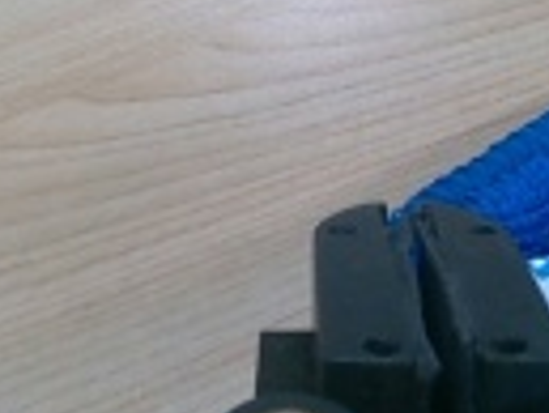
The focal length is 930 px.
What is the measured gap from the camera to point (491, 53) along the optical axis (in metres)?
0.192

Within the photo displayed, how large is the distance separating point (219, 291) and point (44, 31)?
0.073m

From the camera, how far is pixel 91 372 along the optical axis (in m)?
0.148

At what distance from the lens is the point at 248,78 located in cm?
18.6

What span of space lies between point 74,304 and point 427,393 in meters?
0.088

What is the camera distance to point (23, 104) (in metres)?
0.181

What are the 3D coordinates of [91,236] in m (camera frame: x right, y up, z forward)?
(-0.032, -0.005, 0.163)

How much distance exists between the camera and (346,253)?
0.326 feet

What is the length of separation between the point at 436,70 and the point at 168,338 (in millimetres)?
80

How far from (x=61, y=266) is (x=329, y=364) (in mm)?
90

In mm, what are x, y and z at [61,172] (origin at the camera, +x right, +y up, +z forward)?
(-39, 6, 171)

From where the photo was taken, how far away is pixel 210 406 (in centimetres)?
14.4

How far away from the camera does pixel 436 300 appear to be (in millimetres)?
92

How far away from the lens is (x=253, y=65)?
18.8 cm

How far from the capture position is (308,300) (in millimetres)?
156

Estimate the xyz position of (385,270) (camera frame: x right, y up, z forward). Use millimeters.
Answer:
(11, -7, 95)
